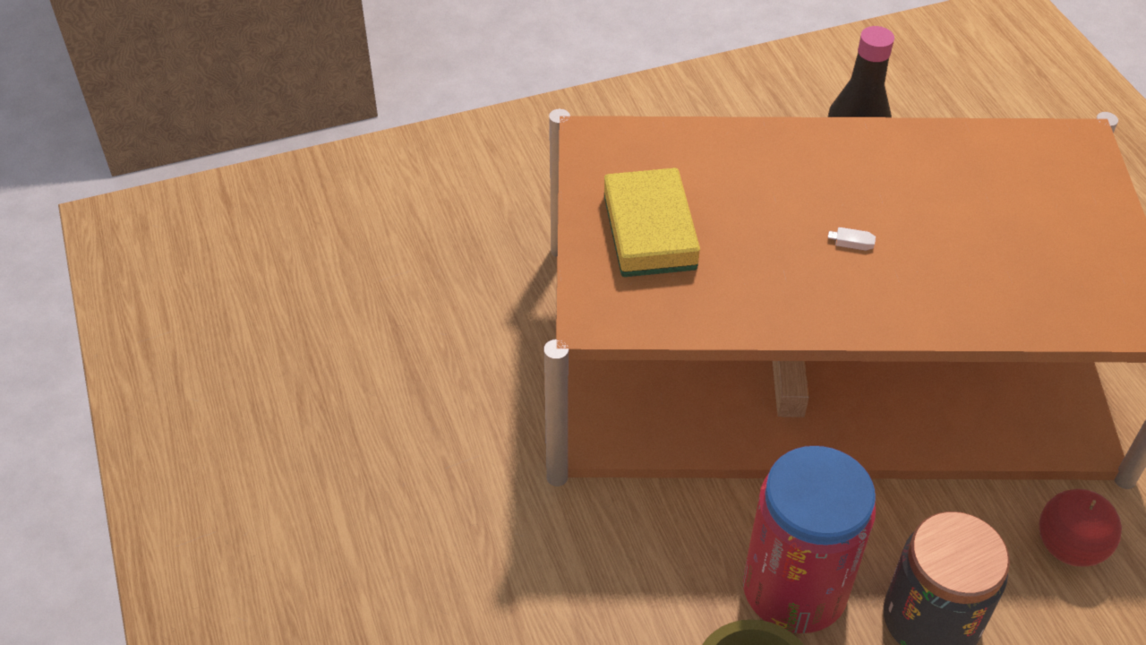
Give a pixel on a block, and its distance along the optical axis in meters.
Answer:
(791, 388), 1.179 meters

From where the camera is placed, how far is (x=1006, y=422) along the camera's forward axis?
119.4 cm

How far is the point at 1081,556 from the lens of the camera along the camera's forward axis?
42.55 inches

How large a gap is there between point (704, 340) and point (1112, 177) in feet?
1.35

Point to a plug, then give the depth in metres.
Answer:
(852,238), 1.101 metres

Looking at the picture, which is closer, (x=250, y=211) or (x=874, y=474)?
(x=874, y=474)

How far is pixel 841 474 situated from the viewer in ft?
3.26

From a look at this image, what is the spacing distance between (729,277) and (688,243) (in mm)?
45

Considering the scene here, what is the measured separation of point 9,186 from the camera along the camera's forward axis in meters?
2.38

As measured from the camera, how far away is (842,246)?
1106mm

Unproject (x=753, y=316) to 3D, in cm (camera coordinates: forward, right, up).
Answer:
(105.6, 14.3, 0.5)

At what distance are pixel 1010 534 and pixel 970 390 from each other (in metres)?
0.14

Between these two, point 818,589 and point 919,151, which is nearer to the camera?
point 818,589

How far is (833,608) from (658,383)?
0.894 ft

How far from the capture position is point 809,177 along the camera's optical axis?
116.0 centimetres

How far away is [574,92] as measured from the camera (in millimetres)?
1505

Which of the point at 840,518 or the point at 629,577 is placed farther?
the point at 629,577

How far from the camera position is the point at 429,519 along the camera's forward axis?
1.14 metres

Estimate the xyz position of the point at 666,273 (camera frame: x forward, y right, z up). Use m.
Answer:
(1.086, 0.076, 0.040)
